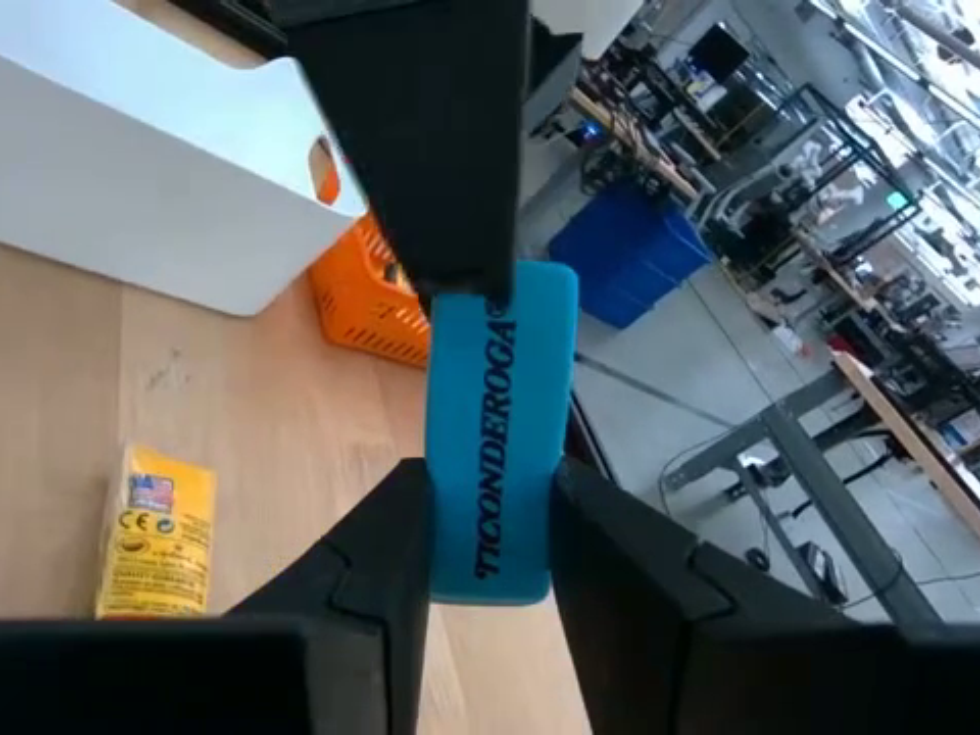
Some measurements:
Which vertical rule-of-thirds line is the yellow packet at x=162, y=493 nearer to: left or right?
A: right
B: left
B: left
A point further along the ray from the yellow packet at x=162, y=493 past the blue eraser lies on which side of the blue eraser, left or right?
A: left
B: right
B: right
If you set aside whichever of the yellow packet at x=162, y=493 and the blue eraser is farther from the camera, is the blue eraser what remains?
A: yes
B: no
A: yes
